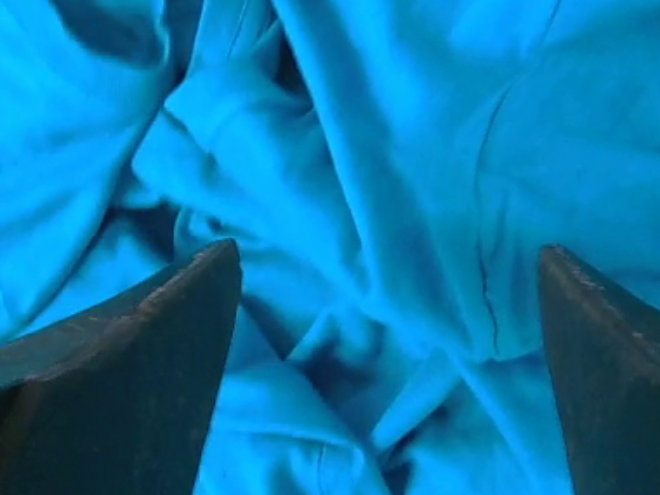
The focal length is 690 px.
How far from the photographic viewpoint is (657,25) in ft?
0.526

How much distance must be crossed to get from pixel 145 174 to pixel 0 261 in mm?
69

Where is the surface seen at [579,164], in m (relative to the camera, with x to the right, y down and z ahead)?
(0.064, -0.021, 0.169)

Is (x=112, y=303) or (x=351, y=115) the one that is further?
(x=351, y=115)

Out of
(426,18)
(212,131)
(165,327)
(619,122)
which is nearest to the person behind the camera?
(165,327)

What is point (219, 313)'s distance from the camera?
0.453ft

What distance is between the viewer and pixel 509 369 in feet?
0.639

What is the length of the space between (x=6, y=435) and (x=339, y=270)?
130mm

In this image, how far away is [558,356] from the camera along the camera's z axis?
4.95 inches

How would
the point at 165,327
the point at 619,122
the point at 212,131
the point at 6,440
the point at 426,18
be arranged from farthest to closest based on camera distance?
the point at 212,131 > the point at 426,18 > the point at 619,122 > the point at 165,327 > the point at 6,440

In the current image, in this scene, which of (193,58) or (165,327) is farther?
(193,58)

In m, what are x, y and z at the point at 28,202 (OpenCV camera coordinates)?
(-0.108, -0.017, 0.258)

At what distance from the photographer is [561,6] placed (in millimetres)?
169

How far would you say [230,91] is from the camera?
216 millimetres

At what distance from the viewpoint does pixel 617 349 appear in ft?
0.290

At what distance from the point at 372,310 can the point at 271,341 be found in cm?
8.3

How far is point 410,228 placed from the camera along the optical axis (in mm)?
188

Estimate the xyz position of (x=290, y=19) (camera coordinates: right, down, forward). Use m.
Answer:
(-0.012, -0.072, 0.213)

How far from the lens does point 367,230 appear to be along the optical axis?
0.188 metres

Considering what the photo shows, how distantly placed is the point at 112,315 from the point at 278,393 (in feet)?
0.442

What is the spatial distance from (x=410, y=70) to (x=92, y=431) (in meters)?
0.137

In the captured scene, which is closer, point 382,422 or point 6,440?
point 6,440

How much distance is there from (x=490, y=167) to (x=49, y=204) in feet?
0.537
